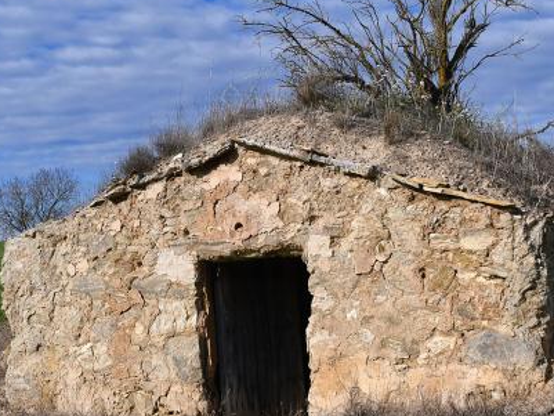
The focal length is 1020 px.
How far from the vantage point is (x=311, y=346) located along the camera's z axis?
1169 centimetres

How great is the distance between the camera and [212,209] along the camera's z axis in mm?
12265

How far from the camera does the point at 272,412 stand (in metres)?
13.2

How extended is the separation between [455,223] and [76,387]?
204 inches

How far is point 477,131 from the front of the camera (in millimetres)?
14098

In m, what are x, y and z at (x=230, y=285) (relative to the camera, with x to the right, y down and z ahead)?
(-0.59, 0.97, 12.98)

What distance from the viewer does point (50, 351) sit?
13182mm

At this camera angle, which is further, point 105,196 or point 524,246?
point 105,196

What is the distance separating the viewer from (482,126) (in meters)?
14.6

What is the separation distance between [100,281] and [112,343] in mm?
774

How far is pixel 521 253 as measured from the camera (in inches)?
424

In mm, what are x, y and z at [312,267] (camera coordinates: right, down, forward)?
(409, 671, 11665)

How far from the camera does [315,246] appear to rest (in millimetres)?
11660

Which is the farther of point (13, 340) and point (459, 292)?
point (13, 340)

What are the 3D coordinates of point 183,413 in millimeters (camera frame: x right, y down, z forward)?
(-1101, 2411, 12186)

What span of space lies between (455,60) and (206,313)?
6848 millimetres

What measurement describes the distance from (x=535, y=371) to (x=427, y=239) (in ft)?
5.78

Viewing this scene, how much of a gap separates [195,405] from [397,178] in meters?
3.59

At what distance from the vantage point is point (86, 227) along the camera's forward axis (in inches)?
510

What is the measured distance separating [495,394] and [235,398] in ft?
11.4

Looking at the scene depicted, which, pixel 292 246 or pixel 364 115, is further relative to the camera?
pixel 364 115
